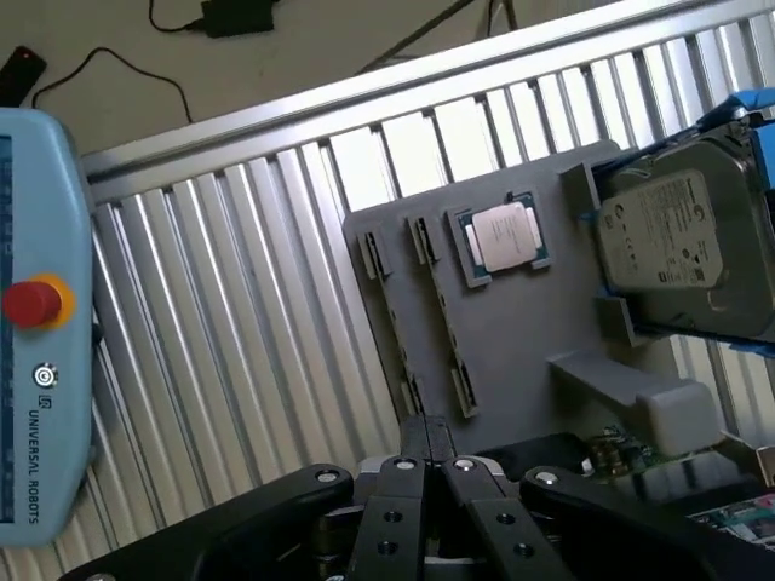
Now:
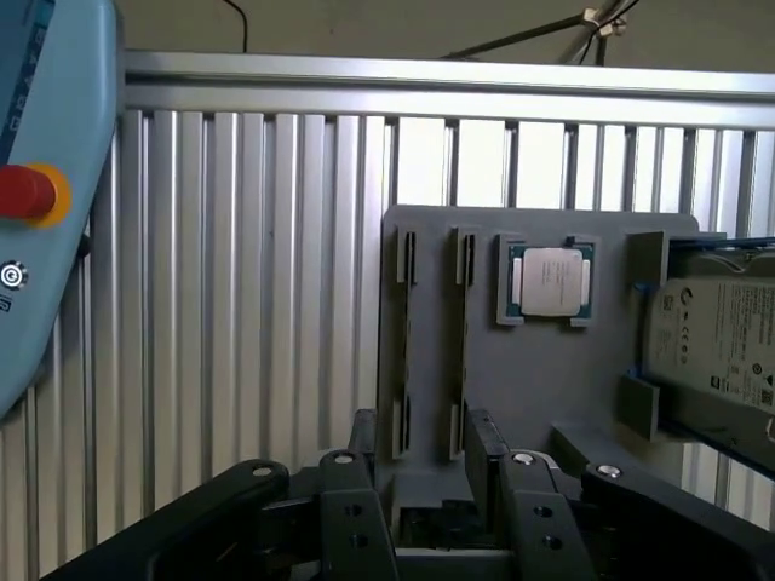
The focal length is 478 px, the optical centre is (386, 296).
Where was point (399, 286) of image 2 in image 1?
[373, 282]
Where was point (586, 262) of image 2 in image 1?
[529, 209]
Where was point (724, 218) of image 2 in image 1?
[640, 131]
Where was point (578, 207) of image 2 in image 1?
[509, 164]
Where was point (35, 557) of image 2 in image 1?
out of view
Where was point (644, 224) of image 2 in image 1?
[571, 160]
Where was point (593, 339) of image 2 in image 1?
[559, 274]
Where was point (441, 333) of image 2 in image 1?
[424, 311]
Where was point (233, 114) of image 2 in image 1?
[187, 181]
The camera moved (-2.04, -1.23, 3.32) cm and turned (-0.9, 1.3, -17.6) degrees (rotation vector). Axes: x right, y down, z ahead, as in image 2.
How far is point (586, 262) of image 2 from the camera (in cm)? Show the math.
Same point in image 1: (529, 209)
Lens distortion: small
Corrected for the turn = (529, 209) rotated by (0.9, -1.3, 17.6) degrees = (538, 247)
Shift in x = 538 - 586 = -48 px
Pixels from centre = 538 - 386 = 152 px
Depth = (focal length * move right - pixels from centre * move ahead) / shift = (478 * (-2.04) - 152 * 3.32) / (-48) = (-975.12 - 504.64) / (-48) = -1479.76 / (-48) = 30.8 cm
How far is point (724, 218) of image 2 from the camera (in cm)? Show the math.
Same point in image 1: (640, 131)
Lens distortion: small
Corrected for the turn = (640, 131) rotated by (0.9, -1.3, 17.6) degrees = (666, 207)
Shift in x = 666 - 724 = -58 px
Pixels from centre = 666 - 386 = 280 px
Depth = (focal length * move right - pixels from centre * move ahead) / shift = (478 * (-2.04) - 280 * 3.32) / (-58) = (-975.12 - 929.6) / (-58) = -1904.72 / (-58) = 32.8 cm
